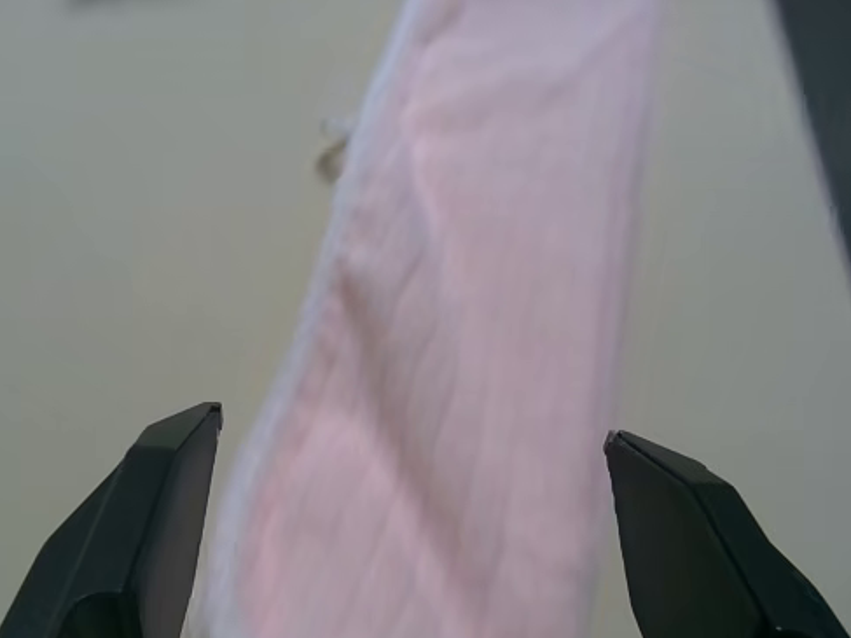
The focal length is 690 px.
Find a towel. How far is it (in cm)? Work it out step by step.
Pixel: (477, 332)
Edge pixels: (297, 331), (615, 365)
Size in pixels = √((615 - 297)² + (365 - 331)²) = 320 px
Real size ≈ 10.6 cm
Depth = focal length × real size / size in pixels = 690 × 10.6 / 320 = 22.9 cm
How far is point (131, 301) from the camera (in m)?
0.286
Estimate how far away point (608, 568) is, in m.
0.197
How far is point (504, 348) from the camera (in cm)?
22.8
